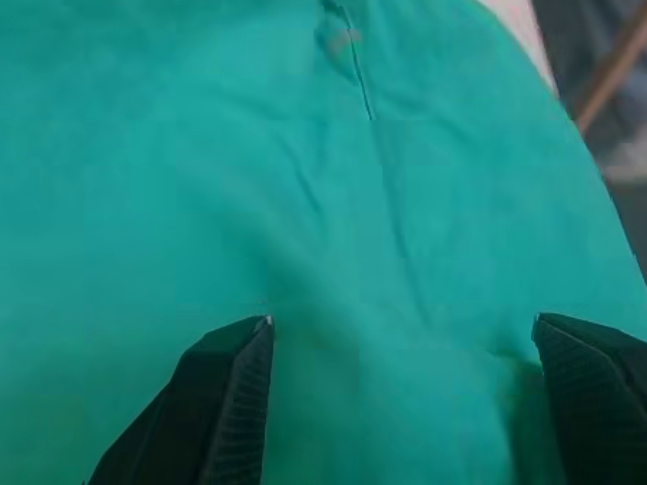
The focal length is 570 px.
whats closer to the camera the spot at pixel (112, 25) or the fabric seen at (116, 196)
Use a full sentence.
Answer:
Measured from the camera, the closer of the spot at pixel (112, 25) and the fabric seen at (116, 196) is the fabric seen at (116, 196).
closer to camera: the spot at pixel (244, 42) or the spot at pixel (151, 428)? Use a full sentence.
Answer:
When the spot at pixel (244, 42) and the spot at pixel (151, 428) are compared by distance to the camera, the closer is the spot at pixel (151, 428).
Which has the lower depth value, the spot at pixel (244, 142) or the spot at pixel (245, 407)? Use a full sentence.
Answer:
Looking at the spot at pixel (244, 142) and the spot at pixel (245, 407), what sits nearer the lens is the spot at pixel (245, 407).
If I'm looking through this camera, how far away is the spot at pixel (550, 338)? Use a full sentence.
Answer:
The photo places the spot at pixel (550, 338) at a depth of 9.2 centimetres.
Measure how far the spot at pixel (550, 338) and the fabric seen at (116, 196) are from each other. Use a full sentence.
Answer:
distance from the spot at pixel (550, 338) to the fabric seen at (116, 196) is roughly 8.7 centimetres
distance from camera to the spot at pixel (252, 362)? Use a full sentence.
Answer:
The spot at pixel (252, 362) lies at roughly 8.3 centimetres from the camera.
